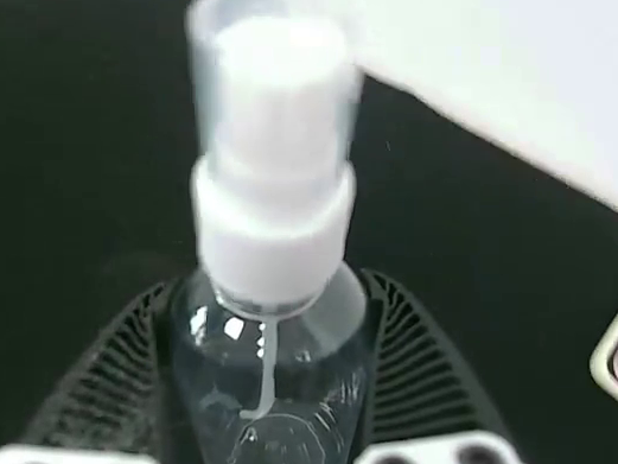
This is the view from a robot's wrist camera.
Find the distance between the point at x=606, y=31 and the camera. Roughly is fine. about 0.26 metres
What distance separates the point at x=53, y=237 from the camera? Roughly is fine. about 0.22 metres
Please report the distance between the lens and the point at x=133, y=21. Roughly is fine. about 0.32 metres
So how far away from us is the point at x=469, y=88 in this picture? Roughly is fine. about 0.32 metres
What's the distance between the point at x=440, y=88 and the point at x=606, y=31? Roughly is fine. about 0.09 metres
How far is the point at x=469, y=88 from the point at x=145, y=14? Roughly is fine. about 0.20 metres
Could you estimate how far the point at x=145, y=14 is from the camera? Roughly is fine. about 0.33 metres
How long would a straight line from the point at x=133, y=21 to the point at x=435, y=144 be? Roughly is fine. about 0.19 metres
